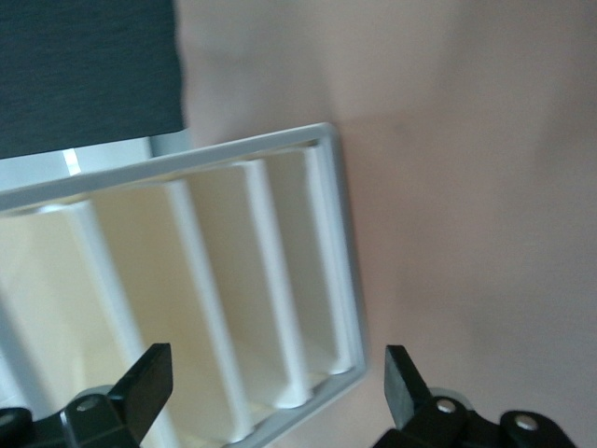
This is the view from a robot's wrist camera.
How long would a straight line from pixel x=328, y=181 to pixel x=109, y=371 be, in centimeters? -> approximately 24.5 centimeters
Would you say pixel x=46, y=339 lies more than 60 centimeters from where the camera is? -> no
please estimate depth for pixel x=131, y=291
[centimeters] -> approximately 26.8 centimeters
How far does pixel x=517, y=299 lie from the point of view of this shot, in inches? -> approximately 9.4 inches
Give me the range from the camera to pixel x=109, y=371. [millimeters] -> approximately 270 millimeters
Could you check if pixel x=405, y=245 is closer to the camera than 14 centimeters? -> no
